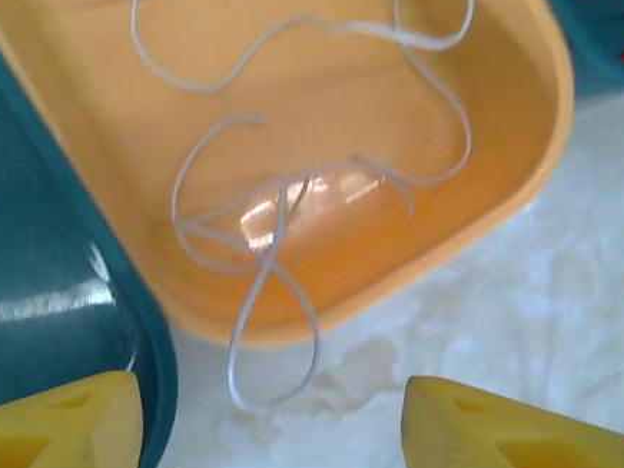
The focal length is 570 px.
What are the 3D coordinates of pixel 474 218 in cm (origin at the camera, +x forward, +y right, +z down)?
(19.0, 5.3, -0.5)

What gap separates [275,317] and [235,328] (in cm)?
1.5

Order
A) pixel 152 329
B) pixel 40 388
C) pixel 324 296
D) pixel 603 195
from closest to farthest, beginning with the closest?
pixel 152 329 → pixel 324 296 → pixel 40 388 → pixel 603 195

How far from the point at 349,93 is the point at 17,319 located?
0.164 m

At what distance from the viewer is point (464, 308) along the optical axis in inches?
10.10

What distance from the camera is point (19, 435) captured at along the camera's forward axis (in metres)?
0.070

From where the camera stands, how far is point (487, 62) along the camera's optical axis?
21.8 cm

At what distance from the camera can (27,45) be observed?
178mm

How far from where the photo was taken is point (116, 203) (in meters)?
0.178

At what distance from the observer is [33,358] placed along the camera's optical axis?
217 millimetres

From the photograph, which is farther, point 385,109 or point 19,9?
point 385,109

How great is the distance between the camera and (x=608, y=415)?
10.67 inches

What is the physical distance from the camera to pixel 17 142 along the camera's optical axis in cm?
21.2

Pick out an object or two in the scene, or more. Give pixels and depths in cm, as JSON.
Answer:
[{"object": "yellow tray", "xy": [507, 20], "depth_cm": 20.0}]

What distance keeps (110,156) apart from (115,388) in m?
0.146

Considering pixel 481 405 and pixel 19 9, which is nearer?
pixel 481 405

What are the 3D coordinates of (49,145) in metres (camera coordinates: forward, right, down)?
(0.156, -0.076, -0.025)

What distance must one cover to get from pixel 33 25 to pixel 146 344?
13.3 centimetres
